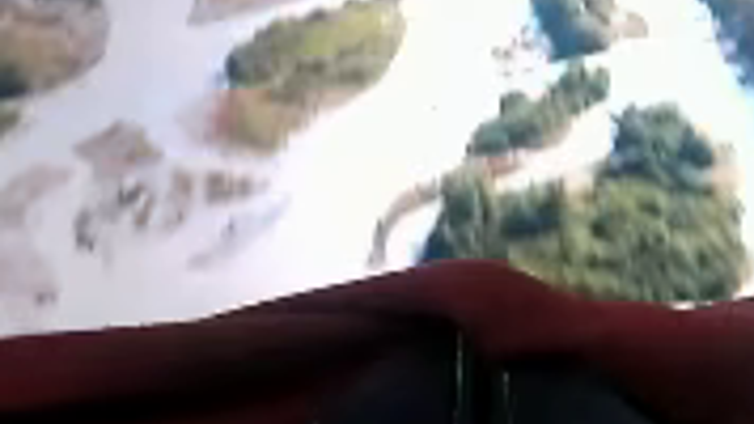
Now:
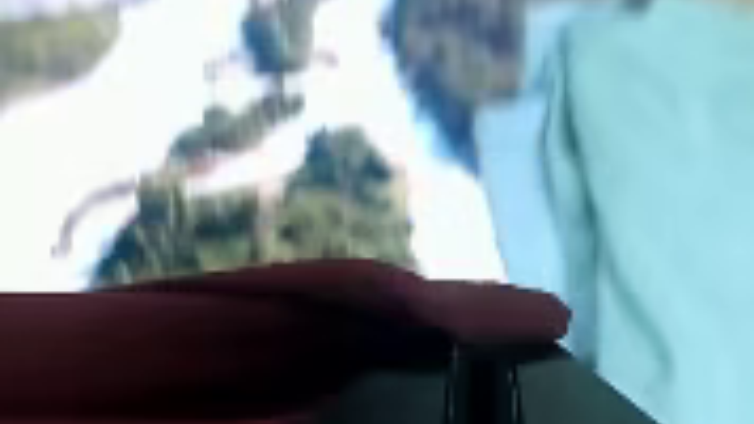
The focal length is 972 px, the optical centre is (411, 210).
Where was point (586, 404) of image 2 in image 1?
on the gripper
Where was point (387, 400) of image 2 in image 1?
on the gripper
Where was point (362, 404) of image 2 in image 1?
on the gripper
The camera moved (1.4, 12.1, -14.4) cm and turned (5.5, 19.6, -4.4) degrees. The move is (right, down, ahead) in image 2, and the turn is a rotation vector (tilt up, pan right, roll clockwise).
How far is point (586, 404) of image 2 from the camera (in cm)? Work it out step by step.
Same point in image 1: it moves with the camera, so can't triangulate
Depth by eye ≈ 13.1 cm
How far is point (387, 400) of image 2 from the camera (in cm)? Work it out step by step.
Same point in image 1: it moves with the camera, so can't triangulate
Depth by eye ≈ 13.2 cm
